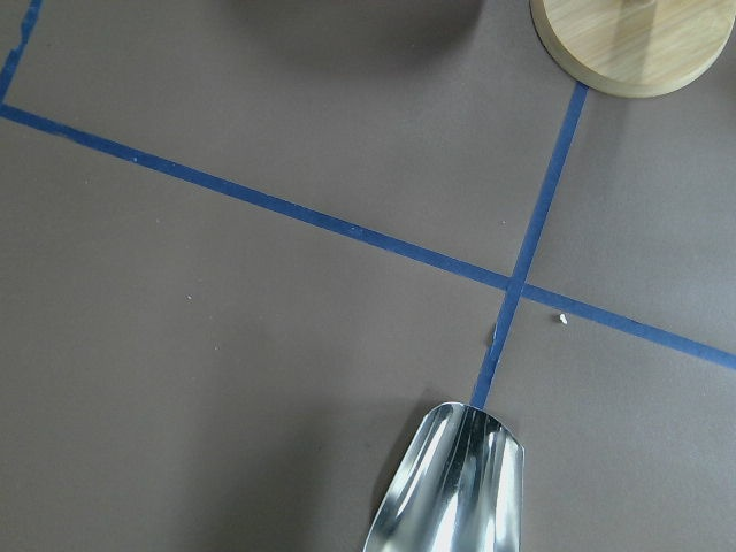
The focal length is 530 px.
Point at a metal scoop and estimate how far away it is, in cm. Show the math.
Position in the image: (453, 497)
Edge pixels: (395, 477), (521, 477)
Size in the image = 521 - 395 = 126 px
Actual size ≈ 8.6 cm
Depth = focal length · actual size / size in the image = 530 · 8.6 / 126 = 36.2 cm
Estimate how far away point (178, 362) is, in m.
0.370
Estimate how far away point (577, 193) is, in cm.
38.4
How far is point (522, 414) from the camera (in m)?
0.370
